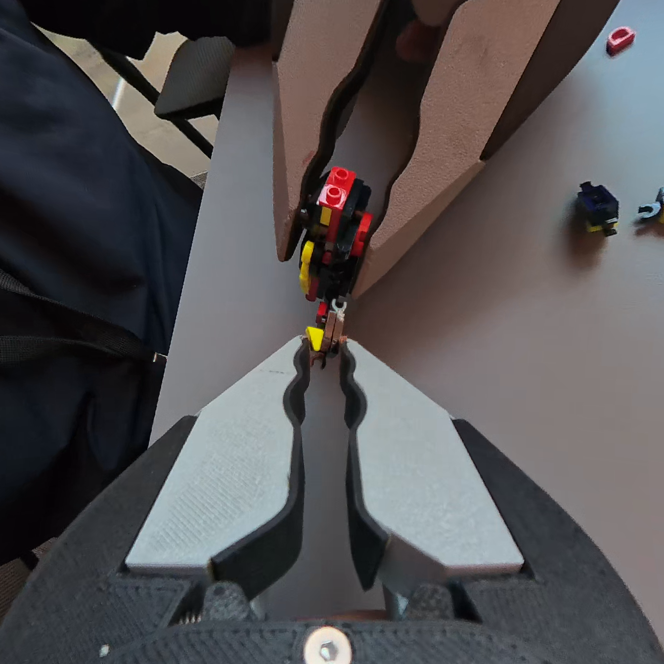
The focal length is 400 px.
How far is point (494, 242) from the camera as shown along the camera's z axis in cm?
17.4

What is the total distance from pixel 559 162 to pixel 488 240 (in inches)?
1.58

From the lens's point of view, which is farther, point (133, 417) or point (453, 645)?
point (133, 417)

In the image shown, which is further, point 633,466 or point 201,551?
point 633,466

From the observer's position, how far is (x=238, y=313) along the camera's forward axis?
0.753ft

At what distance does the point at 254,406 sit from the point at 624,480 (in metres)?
0.120

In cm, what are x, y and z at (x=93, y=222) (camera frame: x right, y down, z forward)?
(-15.6, -6.9, 26.9)

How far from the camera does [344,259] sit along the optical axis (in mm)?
147

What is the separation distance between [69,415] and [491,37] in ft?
1.005

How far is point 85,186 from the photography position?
266 millimetres

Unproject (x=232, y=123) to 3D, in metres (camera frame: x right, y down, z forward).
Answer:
(-0.069, -0.140, 0.293)

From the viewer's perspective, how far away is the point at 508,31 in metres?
0.122

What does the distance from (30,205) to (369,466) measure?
10.27 inches

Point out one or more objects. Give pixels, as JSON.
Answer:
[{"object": "yellow wedge", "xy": [315, 337]}]

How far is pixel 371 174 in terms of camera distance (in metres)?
0.219

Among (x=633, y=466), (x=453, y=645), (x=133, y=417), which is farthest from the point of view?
(x=133, y=417)

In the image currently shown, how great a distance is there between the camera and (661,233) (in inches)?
5.77

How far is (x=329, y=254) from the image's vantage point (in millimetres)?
151
